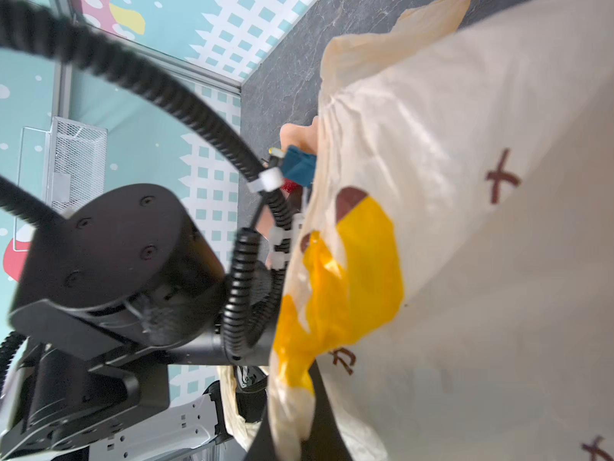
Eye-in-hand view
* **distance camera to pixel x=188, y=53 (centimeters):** 68.2
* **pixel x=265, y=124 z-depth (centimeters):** 64.0
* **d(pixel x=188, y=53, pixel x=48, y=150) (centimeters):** 40.3
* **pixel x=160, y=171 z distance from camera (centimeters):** 70.8
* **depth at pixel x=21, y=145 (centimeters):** 54.4
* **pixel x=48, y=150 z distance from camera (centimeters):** 51.0
